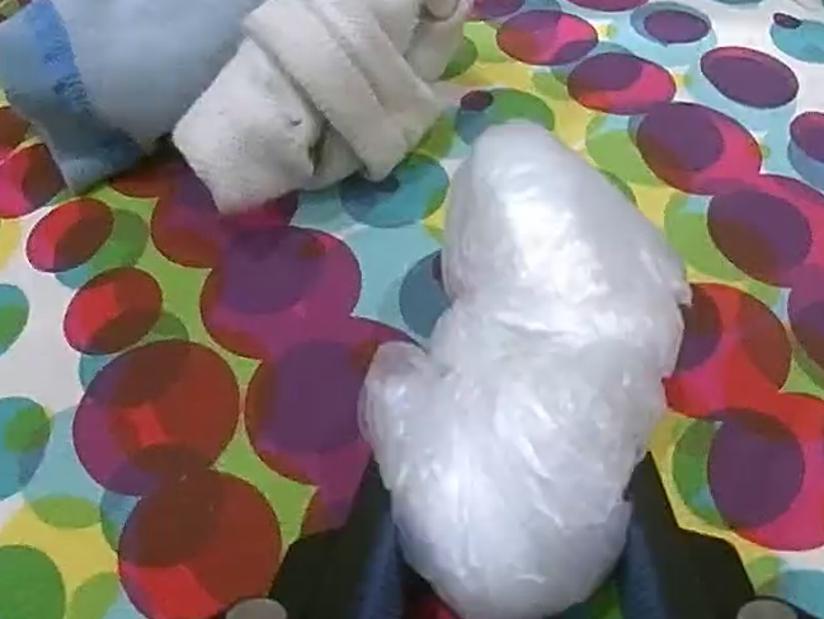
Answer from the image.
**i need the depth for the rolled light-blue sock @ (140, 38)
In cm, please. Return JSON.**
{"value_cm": 16.1}

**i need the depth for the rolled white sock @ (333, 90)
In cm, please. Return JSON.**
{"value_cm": 15.0}

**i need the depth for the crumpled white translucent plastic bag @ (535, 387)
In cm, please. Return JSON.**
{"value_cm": 10.2}

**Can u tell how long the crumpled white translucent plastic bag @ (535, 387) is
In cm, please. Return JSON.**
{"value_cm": 6.7}

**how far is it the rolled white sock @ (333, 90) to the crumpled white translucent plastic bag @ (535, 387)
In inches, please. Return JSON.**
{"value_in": 3.1}

